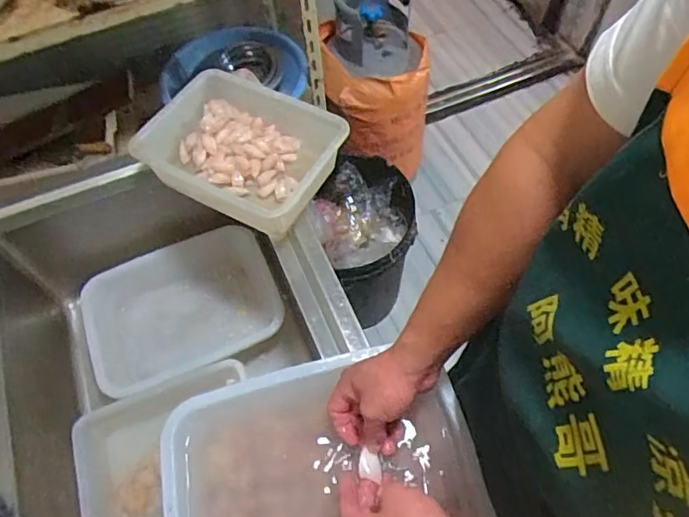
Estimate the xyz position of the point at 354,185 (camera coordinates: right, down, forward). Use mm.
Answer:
(24, -179, 1306)

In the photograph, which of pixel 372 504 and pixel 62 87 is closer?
pixel 372 504

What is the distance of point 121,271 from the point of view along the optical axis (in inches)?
40.53

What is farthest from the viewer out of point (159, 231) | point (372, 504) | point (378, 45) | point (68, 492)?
point (378, 45)

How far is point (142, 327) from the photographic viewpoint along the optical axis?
1.006 metres

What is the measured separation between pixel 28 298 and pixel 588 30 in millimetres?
1907

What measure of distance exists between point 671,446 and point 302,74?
112.5 cm

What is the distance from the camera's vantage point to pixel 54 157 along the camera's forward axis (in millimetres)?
1138

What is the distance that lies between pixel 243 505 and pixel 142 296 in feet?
1.820

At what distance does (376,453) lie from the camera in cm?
59.3

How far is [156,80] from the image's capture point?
119.7cm

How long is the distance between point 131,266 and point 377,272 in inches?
20.87

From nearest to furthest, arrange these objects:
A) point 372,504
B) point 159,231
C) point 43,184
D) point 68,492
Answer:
1. point 372,504
2. point 68,492
3. point 159,231
4. point 43,184

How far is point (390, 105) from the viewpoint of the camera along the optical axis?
1367mm

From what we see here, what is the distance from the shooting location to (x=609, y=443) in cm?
30.5

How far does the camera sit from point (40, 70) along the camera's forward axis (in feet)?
3.656

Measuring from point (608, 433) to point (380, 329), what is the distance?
1287 mm

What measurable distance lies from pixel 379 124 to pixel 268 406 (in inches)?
37.21

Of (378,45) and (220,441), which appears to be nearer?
(220,441)

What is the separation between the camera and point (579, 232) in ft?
1.120

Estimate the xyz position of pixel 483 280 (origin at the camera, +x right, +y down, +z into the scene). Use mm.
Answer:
(118, 19, 453)

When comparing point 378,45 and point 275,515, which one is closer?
point 275,515

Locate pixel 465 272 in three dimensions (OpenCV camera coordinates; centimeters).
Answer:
(10.5, 1.2, 46.3)
